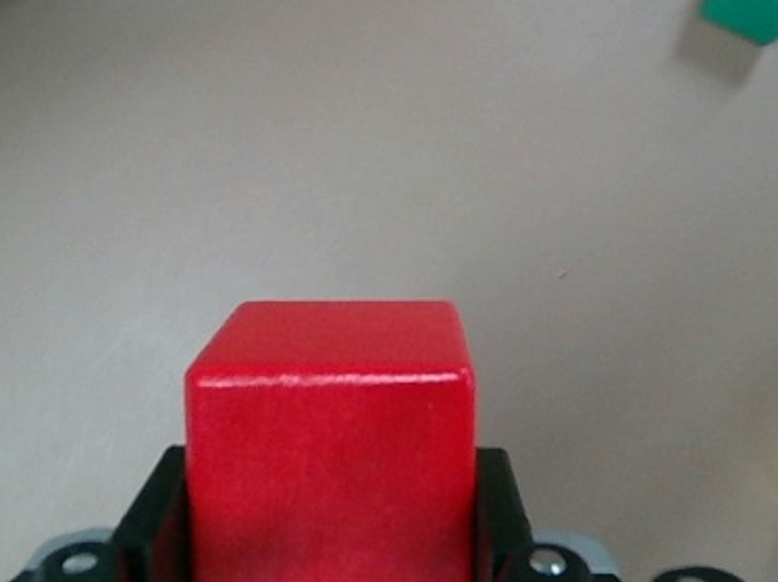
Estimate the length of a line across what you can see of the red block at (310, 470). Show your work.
True size: about 5.0 cm
Edges: (186, 470), (475, 470)
Apparent size = 475 - 186 = 289 px
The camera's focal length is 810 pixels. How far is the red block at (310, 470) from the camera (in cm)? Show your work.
Depth = focal length * true size / apparent size = 810 * 5.0 / 289 = 14.0 cm
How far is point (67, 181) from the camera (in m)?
0.422
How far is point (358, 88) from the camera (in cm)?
45.9
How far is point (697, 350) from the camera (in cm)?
45.1
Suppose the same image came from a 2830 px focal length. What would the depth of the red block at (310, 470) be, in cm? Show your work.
Depth = focal length * true size / apparent size = 2830 * 5.0 / 289 = 49.0 cm
